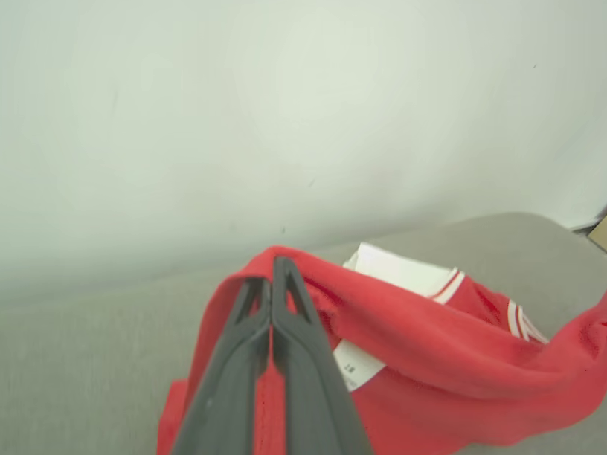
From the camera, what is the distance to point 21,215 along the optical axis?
0.33 metres

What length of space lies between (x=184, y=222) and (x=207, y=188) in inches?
2.08

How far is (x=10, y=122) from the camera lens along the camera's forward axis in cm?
28.3

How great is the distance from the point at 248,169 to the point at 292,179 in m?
0.07

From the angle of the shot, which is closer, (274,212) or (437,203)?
(274,212)

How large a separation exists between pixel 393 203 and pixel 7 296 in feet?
1.74

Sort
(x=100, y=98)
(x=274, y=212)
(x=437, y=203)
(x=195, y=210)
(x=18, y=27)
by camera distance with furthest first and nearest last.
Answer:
(x=437, y=203) > (x=274, y=212) > (x=195, y=210) > (x=100, y=98) > (x=18, y=27)

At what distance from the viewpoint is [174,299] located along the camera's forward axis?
33.5 cm

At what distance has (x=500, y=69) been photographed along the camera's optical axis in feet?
1.69

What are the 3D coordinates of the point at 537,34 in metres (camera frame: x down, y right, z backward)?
(-0.260, 0.314, -0.513)

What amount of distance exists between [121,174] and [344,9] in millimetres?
277

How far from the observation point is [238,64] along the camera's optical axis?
0.35 metres

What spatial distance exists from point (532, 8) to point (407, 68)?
0.664 ft

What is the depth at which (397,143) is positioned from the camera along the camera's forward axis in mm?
508

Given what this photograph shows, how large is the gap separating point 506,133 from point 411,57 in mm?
260

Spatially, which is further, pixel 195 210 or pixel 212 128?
pixel 195 210

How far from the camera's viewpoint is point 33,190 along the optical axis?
1.066 ft

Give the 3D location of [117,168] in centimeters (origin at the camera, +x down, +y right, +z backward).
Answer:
(-6.0, -18.7, -35.1)

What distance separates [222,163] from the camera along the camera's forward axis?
1.325 ft

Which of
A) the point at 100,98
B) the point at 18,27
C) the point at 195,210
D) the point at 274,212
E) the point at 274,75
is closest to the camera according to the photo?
the point at 18,27

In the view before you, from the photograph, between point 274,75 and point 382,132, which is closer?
point 274,75

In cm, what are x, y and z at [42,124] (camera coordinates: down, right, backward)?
(-9.1, -22.8, -29.6)

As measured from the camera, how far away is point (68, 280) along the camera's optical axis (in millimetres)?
402
